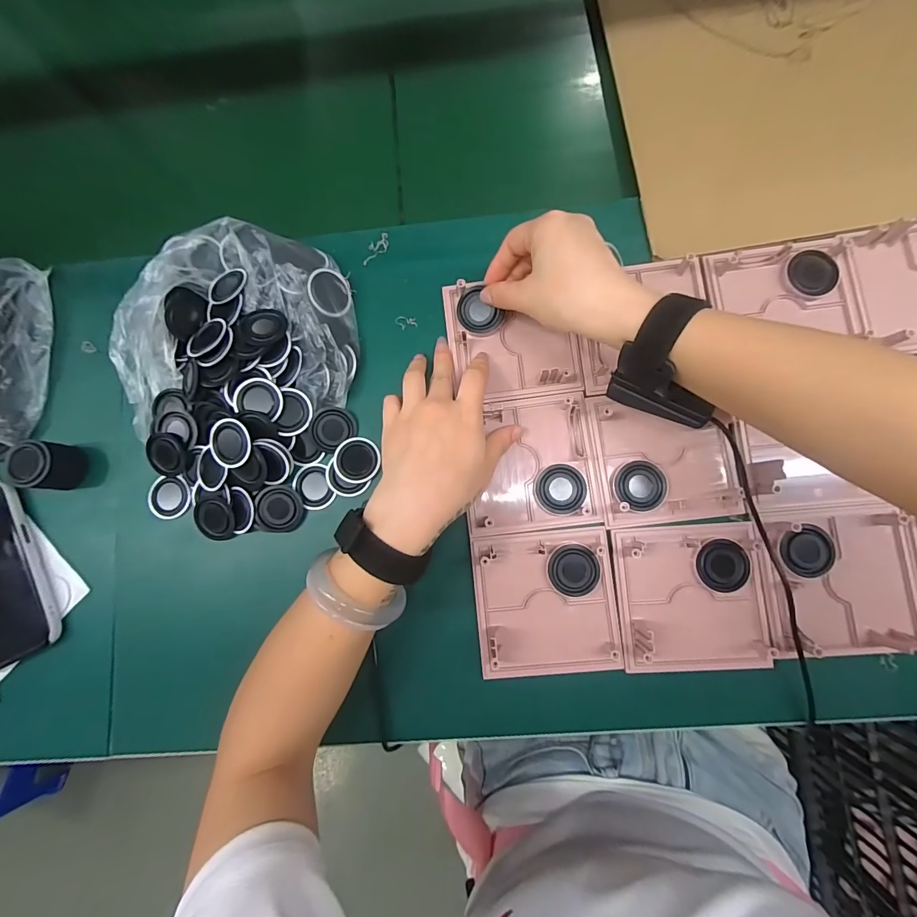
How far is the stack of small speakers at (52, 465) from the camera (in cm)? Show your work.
Edges: (5, 463), (89, 467)
Actual size ≈ 7.1 cm
Size in pixels = √((89 - 5)² + (467 - 463)²) = 84 px
Focal length ≈ 410 px
Depth = focal length × actual size / size in pixels = 410 × 7.1 / 84 = 34.7 cm
